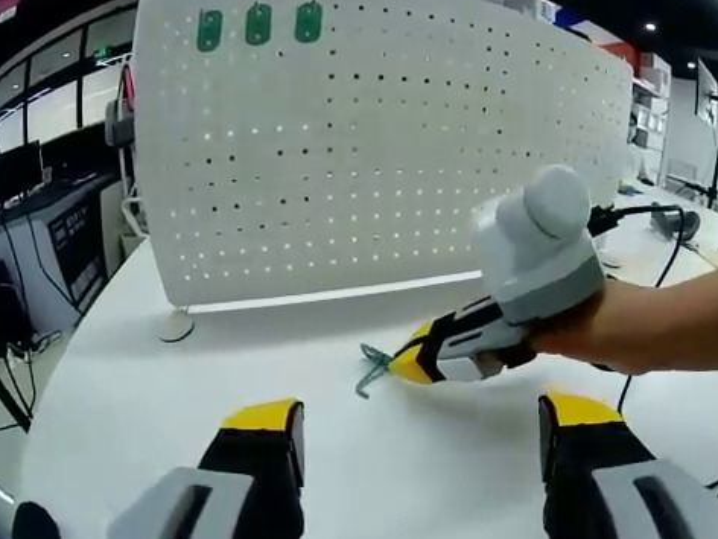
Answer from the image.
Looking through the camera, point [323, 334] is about 13 inches away.
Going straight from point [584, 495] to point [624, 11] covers 183 inches.
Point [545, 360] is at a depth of 11 inches.
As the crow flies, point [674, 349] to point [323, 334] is 12 inches.
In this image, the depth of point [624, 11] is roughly 72 inches.
